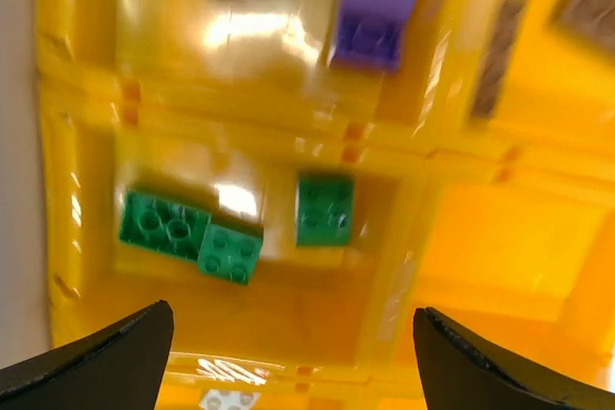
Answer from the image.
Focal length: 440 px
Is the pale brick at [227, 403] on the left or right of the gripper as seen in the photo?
Left, as far as I can tell.
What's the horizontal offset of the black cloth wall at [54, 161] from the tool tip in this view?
No black cloth wall in view, so I can't say.
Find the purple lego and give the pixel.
[372, 26]
